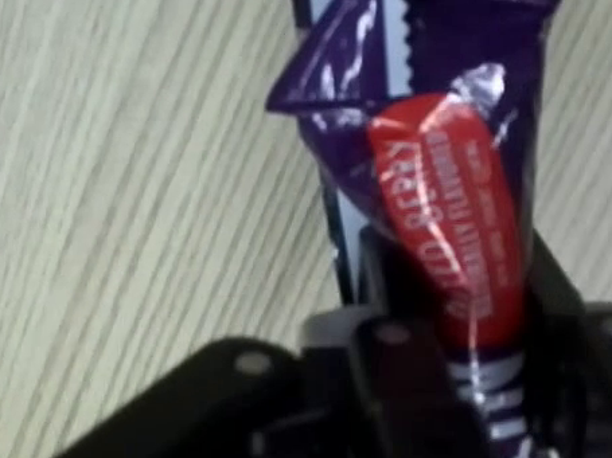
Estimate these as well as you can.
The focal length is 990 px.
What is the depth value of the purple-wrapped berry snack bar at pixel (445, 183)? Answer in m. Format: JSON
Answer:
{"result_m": 0.136}
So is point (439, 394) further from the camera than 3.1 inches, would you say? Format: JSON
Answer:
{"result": true}
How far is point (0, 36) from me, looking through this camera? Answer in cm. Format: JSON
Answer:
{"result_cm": 23.9}
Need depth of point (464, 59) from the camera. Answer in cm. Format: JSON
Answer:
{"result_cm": 13.7}
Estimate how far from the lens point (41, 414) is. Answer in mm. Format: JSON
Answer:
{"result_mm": 273}
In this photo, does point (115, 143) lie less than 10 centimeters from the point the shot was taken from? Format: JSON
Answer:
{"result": false}
